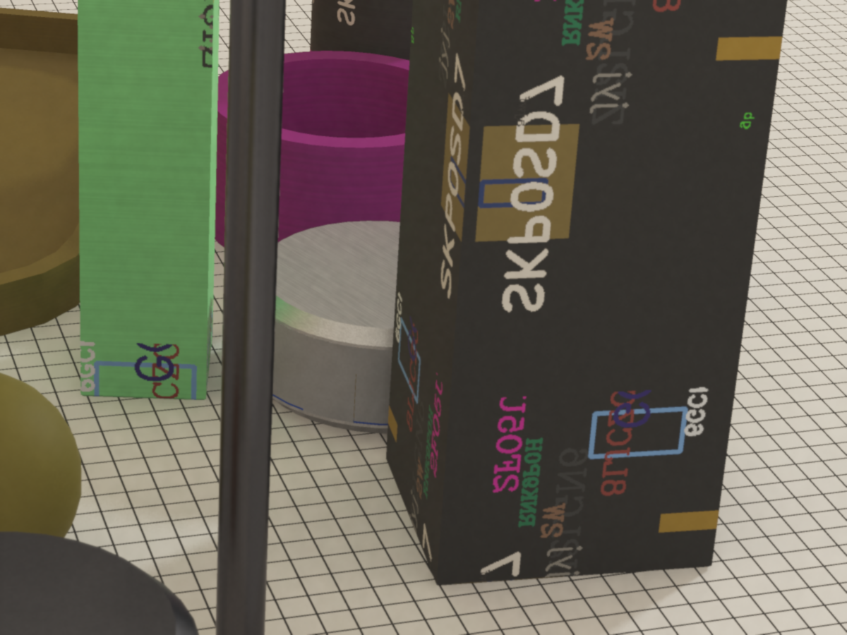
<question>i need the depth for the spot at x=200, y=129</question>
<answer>0.662m</answer>
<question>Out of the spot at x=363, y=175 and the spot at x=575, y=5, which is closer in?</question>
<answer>the spot at x=575, y=5</answer>
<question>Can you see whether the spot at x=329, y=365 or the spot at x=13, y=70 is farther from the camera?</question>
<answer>the spot at x=13, y=70</answer>
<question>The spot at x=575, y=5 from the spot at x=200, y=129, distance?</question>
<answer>0.151m</answer>
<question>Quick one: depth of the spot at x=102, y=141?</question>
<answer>0.662m</answer>
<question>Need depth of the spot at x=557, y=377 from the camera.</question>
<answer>0.595m</answer>
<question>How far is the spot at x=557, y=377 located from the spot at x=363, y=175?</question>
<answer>0.192m</answer>
